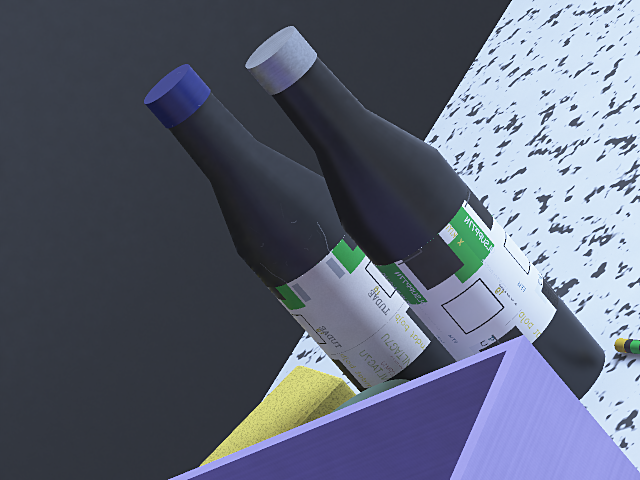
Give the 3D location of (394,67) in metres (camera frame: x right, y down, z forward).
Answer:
(0.064, -0.148, 2.012)

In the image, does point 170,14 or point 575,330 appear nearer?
point 575,330

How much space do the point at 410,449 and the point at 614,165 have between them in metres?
0.510

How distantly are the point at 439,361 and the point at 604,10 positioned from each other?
416 mm

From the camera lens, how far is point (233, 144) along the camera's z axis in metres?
1.193

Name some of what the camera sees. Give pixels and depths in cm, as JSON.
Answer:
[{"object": "bottle", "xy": [423, 222], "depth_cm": 111.9}]

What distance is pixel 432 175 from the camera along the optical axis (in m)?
1.121

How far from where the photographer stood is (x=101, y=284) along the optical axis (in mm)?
1727

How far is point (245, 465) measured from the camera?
915 millimetres

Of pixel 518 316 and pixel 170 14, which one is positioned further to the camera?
pixel 170 14

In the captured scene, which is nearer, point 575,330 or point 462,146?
point 575,330

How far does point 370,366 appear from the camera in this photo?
1226 millimetres

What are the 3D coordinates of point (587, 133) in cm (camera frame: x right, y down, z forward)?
(16.2, -6.4, 141.8)

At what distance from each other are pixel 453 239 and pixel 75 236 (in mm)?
645

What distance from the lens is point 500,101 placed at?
1562mm

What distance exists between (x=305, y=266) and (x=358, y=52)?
805 mm

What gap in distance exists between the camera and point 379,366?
122.5cm

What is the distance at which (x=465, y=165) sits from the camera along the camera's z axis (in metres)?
1.513
